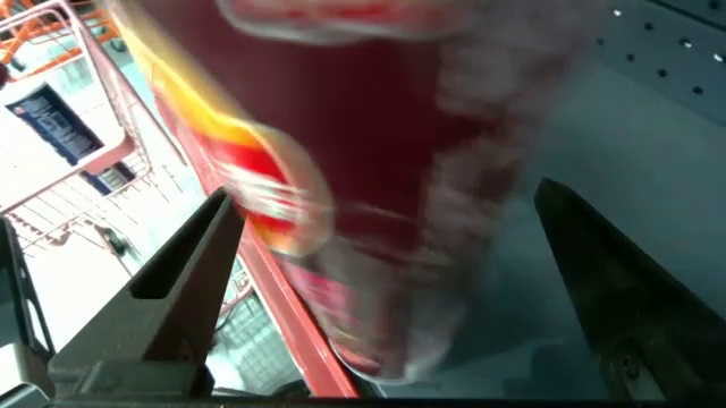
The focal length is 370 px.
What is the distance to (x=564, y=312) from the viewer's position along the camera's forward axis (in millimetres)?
201

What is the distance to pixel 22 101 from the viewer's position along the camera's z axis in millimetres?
515

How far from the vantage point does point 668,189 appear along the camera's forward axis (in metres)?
0.237

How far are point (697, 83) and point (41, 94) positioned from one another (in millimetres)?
741

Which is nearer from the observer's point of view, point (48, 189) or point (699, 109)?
point (699, 109)

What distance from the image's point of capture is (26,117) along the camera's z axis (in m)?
0.524

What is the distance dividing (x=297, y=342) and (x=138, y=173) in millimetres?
585

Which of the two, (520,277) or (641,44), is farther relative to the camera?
(641,44)

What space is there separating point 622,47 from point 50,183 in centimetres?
73.1

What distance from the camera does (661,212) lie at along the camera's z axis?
0.229 metres

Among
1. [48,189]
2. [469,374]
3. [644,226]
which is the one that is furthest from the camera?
[48,189]

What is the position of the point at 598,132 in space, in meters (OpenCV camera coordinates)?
(0.167, -0.051, 0.269)

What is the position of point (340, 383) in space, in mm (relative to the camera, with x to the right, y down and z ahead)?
(-12, 93, 195)

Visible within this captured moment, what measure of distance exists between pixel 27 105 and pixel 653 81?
2.369 ft

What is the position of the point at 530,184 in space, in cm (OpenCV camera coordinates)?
(10.9, -1.3, 24.8)

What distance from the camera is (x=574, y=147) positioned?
0.262m

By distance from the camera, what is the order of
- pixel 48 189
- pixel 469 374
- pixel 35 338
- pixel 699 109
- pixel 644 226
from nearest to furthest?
1. pixel 469 374
2. pixel 644 226
3. pixel 699 109
4. pixel 35 338
5. pixel 48 189

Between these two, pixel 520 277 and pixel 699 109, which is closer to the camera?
pixel 520 277

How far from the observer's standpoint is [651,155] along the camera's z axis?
25.4cm

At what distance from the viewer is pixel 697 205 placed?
0.229m

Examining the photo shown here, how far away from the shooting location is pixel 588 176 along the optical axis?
0.248 m

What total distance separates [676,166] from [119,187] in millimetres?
739
